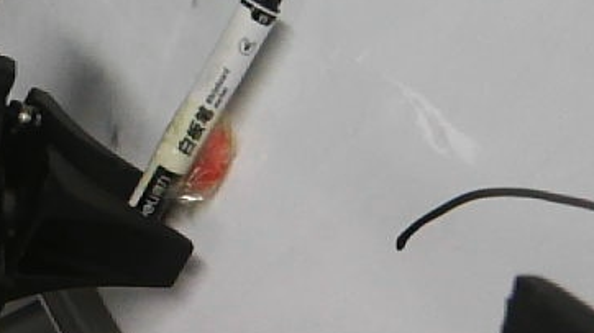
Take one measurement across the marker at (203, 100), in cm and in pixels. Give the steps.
True size ≈ 1.5 cm
Edges: (189, 92), (223, 111)
Apparent size = √((223 − 189)² + (111 − 92)²) = 39 px
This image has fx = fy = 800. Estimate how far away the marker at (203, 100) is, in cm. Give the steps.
Depth = focal length × true size ÷ apparent size = 800 × 1.5 ÷ 39 = 30.8 cm
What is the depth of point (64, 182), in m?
0.280
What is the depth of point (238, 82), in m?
0.317
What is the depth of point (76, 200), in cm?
27.8
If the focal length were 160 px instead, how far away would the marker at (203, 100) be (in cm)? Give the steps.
Depth = focal length × true size ÷ apparent size = 160 × 1.5 ÷ 39 = 6.2 cm
